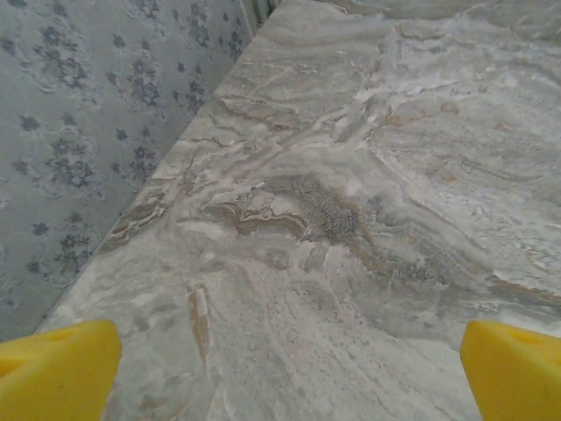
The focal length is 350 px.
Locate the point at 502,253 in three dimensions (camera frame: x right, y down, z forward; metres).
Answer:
(0.127, 0.025, 0.198)

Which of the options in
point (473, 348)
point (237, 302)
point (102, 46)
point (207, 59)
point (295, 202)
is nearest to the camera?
point (473, 348)

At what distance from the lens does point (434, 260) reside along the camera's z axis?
0.206 meters

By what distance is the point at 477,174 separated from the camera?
23.4cm

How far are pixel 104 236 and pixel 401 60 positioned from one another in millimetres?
339

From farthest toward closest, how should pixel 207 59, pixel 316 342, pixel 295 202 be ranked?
pixel 207 59
pixel 295 202
pixel 316 342

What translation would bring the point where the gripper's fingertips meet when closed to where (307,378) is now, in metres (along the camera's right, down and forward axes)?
(0.011, 0.055, 0.091)

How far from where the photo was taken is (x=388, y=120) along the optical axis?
0.284 meters

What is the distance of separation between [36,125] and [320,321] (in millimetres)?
263

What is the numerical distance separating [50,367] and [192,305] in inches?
6.34

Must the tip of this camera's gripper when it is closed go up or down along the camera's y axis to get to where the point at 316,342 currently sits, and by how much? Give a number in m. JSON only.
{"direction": "down", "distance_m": 0.039}

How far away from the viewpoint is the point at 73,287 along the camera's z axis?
0.259 m

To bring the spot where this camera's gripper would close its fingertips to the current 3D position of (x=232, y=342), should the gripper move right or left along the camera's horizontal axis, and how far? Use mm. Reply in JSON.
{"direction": "left", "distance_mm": 32}

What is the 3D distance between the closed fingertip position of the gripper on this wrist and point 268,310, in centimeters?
12.3

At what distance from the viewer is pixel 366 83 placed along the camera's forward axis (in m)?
0.318

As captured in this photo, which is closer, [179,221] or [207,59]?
[179,221]

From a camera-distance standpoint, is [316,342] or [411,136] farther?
[411,136]

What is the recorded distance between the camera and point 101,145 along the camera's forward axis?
0.322 m

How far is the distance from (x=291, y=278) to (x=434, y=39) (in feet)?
0.916

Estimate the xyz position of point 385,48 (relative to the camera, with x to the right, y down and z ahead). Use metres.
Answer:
(0.101, -0.163, 0.344)

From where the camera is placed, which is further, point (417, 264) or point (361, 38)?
point (361, 38)

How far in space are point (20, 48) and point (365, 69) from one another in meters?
0.285

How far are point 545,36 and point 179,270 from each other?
366mm

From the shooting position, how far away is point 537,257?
0.193m

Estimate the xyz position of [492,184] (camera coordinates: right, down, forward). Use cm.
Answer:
(13.8, -1.8, 22.6)

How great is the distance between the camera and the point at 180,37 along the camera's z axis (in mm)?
386

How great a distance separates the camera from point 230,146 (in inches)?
12.33
